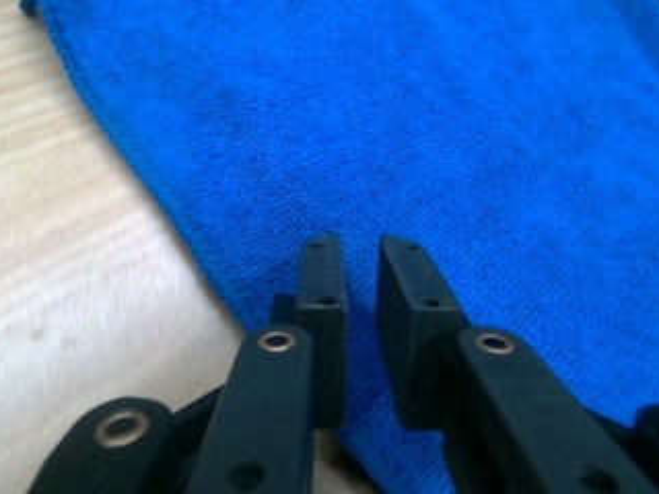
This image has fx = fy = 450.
- Guess how far the cloth seen at [454, 124] is from the lens. A rough figure will do.
- Approximately 18 cm.
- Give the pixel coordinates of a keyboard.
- Can't see any keyboard.
